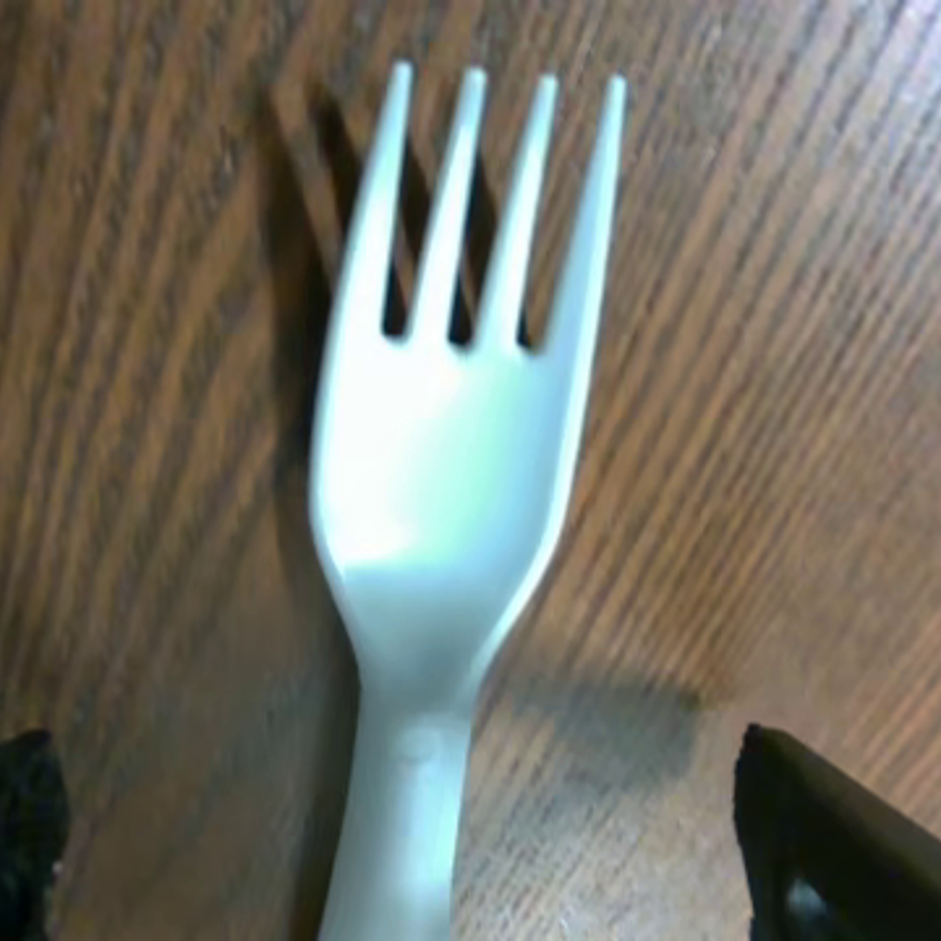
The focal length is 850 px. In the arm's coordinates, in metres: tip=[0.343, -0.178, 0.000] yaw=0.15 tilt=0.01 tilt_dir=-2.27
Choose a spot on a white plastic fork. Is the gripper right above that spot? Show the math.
White plastic fork: pixel (448, 429)
Going straight down, the gripper lands at: (377, 779)
Error right in the image ~ 0.007 m
Error up in the image ~ 0.040 m
Image right, in the arm's axes = (cos(yaw), sin(yaw)) = (cos(0.15), sin(0.15)) = (0.989, 0.149)
Image up, in the arm's axes = (-sin(yaw), cos(yaw)) = (-0.149, 0.989)
Move = error right * image right + error up * image up = 0.007 * (0.989, 0.149) + 0.040 * (-0.149, 0.989) = (0.001, 0.041) m
Target = tip + move = (0.343, -0.178) + (0.001, 0.041) = (0.344, -0.137) m
Distance to move = sqrt(0.001**2 + 0.041**2) = 0.041 m
Lined up (within 0.02 m)? 0.041 >= 0.02, so no
